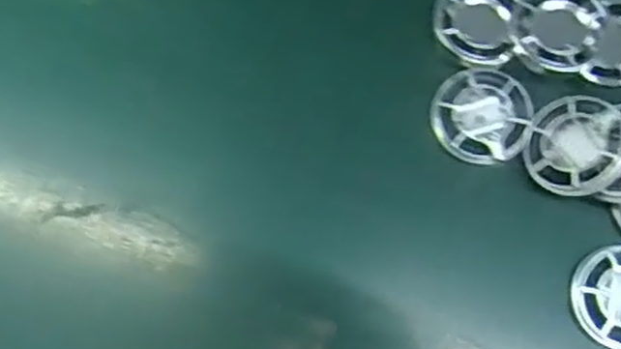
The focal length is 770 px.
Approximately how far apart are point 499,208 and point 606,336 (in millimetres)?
62

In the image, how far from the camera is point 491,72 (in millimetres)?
320

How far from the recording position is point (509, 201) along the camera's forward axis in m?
0.314

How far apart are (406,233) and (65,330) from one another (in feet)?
0.483

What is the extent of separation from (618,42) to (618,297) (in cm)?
10.2

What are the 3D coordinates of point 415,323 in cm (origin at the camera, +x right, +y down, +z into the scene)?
(4.3, 6.1, 31.8)

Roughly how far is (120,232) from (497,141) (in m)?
0.157

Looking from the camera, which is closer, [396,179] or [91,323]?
[91,323]

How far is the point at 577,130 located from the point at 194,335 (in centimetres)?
17.1

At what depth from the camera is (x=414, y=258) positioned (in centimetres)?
32.8

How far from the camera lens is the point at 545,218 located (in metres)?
0.309

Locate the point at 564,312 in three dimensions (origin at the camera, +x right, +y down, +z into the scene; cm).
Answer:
(9.7, 5.3, 29.9)

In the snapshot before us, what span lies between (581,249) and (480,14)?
0.339 ft

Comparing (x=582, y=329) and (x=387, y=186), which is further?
(x=387, y=186)

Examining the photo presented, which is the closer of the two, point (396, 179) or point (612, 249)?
point (612, 249)

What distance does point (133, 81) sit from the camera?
0.372 metres

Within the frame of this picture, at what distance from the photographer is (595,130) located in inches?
11.86

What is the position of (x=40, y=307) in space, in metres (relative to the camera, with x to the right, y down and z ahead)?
(-0.110, 0.054, 0.309)

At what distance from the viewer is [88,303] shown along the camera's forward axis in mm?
310

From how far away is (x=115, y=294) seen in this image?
0.311 meters

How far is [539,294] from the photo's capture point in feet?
0.984
